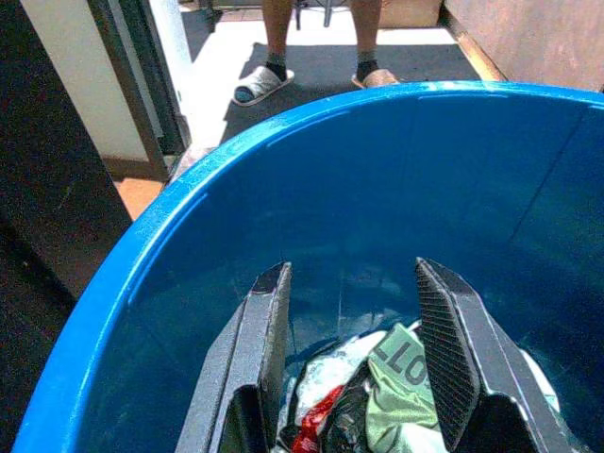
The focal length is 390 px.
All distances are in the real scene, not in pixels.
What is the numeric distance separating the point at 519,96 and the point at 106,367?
0.688ft

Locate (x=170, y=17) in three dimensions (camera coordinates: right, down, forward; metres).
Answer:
(-0.342, -0.536, 0.981)

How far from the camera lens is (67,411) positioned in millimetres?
89

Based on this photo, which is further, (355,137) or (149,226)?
(355,137)

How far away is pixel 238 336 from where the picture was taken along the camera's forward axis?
78mm

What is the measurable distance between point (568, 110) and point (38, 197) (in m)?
0.281

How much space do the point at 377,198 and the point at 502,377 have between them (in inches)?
6.34

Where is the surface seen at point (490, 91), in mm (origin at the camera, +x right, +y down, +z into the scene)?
(93, -68, 192)

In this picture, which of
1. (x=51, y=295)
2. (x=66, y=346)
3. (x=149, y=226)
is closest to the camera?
(x=66, y=346)

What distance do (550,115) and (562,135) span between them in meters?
0.014

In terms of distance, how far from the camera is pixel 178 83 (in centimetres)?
102.9

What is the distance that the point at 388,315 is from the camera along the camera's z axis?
295mm

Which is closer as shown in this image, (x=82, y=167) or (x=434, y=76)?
(x=82, y=167)

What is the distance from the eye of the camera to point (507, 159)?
0.703ft

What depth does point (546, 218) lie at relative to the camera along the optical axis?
0.232 meters

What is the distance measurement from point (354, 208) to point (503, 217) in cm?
9.8

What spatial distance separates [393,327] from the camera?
0.987ft

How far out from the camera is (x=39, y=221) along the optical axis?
0.210 m

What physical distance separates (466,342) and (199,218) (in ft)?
0.318

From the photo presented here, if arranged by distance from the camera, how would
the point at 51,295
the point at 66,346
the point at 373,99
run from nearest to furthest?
the point at 66,346, the point at 373,99, the point at 51,295

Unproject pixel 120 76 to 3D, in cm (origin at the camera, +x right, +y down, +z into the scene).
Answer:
(-38.4, -31.4, 80.2)

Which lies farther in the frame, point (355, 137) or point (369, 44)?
point (369, 44)

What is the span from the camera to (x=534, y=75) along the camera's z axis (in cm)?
106.0
